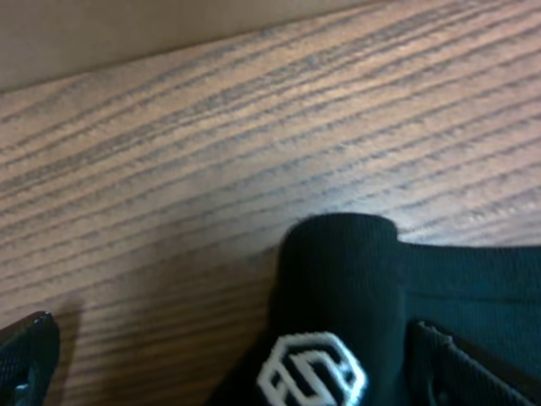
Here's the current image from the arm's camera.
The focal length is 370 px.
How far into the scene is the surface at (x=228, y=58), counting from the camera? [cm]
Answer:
Approximately 12.9cm
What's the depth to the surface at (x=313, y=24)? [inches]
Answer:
Approximately 5.2in
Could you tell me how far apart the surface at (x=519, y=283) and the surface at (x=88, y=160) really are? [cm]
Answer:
Approximately 13.6cm
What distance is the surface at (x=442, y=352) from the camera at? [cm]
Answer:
Approximately 8.4cm
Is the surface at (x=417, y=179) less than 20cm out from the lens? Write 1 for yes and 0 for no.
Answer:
1
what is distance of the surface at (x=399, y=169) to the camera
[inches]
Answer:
Approximately 4.6in
